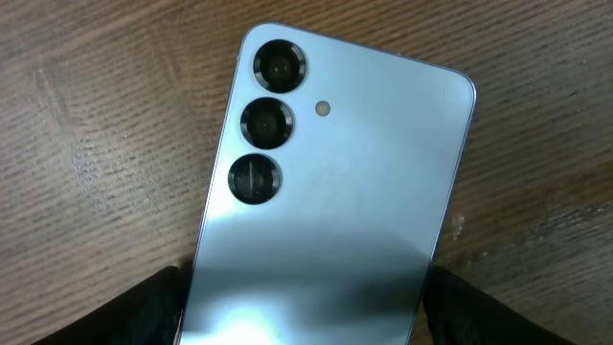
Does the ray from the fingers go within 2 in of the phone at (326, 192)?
yes
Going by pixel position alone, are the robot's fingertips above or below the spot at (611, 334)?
above
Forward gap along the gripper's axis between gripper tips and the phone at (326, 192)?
1.0 cm
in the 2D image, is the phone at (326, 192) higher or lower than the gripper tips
higher
